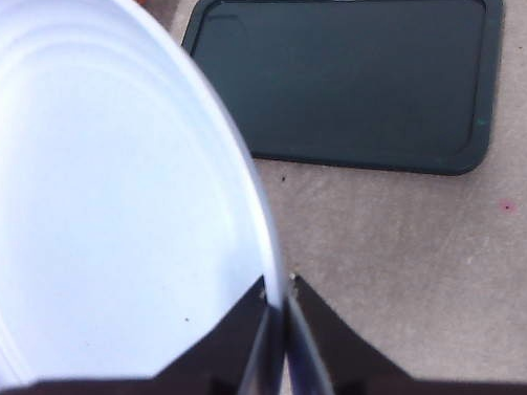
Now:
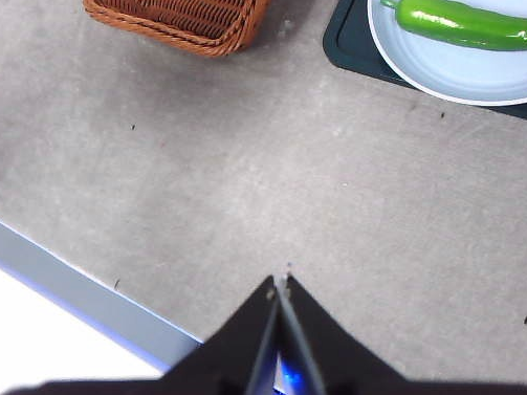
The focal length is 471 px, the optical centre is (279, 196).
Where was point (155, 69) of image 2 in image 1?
out of view
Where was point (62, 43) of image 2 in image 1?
out of view
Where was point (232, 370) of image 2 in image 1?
on the gripper
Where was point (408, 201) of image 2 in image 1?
hidden
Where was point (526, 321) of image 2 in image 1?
hidden
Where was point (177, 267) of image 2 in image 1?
out of view
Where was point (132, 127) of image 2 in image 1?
out of view
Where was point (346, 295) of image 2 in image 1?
out of view
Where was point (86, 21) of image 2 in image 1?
out of view
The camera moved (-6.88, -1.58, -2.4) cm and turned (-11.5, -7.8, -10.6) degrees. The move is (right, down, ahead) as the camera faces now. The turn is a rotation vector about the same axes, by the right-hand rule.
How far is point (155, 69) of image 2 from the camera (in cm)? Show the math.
In image 1: out of view, so can't triangulate
Depth ≈ 48.5 cm
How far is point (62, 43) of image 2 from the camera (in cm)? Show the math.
In image 1: out of view, so can't triangulate
Depth ≈ 53.8 cm
